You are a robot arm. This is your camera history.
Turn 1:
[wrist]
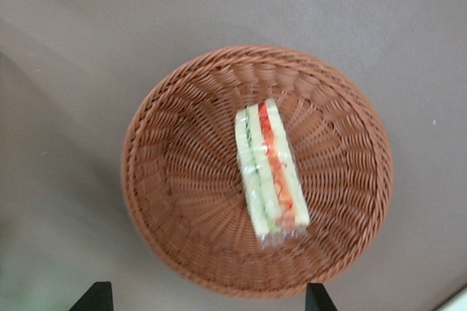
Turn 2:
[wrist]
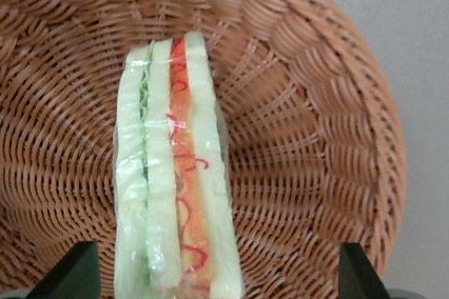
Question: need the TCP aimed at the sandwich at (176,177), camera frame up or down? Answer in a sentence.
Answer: To point right at the sandwich at (176,177), the image-frame shift for the gripper is up.

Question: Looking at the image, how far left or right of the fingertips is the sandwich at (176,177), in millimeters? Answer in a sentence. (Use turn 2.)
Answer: Lining my fingers up with the sandwich at (176,177) takes a sideways move of 21 millimeters to the left.

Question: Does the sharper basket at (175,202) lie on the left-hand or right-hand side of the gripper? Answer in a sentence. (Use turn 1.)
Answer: To reach the sharper basket at (175,202), the hand has to go left.

